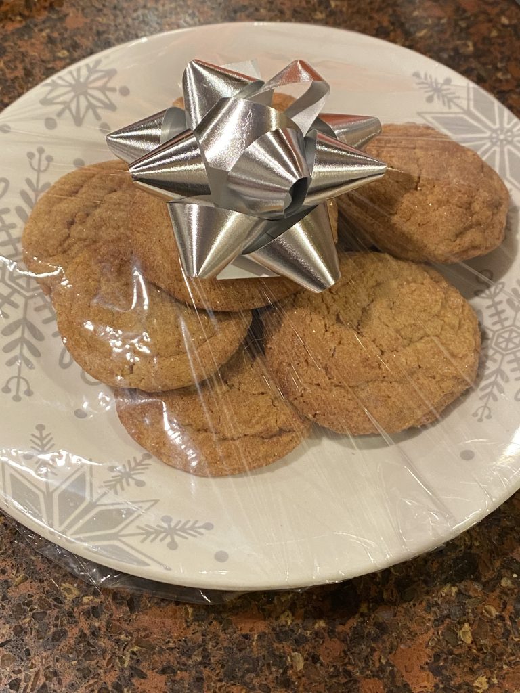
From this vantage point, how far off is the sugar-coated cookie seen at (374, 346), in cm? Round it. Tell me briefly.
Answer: That's 33 cm.
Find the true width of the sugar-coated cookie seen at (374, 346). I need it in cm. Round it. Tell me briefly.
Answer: Approximately 8 cm.
